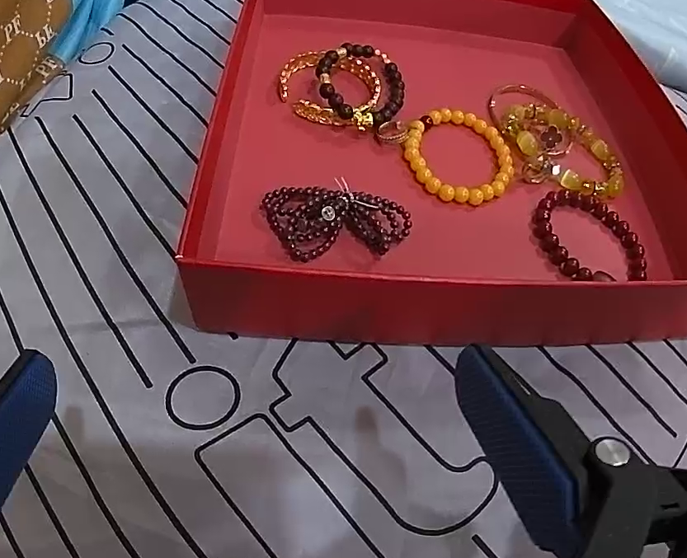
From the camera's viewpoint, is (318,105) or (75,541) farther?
(318,105)

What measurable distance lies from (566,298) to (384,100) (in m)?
0.160

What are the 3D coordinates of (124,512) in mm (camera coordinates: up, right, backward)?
(-82, -69, -148)

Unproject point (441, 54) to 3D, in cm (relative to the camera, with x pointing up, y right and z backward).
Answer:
(14.2, 6.8, -30.4)

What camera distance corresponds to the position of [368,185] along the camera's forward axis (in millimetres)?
237

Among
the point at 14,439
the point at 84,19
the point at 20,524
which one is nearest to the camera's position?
the point at 14,439

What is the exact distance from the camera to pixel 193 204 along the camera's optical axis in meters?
0.158

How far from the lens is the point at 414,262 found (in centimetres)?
21.7

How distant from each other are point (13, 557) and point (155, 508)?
0.057 meters

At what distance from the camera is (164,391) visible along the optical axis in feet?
0.569

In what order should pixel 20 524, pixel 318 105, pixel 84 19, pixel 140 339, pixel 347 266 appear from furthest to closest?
pixel 84 19 → pixel 318 105 → pixel 347 266 → pixel 140 339 → pixel 20 524

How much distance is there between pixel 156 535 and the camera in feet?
0.480

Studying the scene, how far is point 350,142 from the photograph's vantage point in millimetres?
251

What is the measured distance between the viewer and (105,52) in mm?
277

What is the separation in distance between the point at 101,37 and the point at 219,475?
11.48 inches

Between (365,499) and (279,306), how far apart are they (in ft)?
0.243

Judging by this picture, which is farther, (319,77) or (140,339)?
(319,77)

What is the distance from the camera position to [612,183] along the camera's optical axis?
0.250 meters

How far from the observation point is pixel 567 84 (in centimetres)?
30.8

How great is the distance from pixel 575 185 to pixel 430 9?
0.160m

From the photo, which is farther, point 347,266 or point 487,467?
point 347,266

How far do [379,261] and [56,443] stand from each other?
0.147 m

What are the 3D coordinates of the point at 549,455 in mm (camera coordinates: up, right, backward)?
(-32, 37, -81)
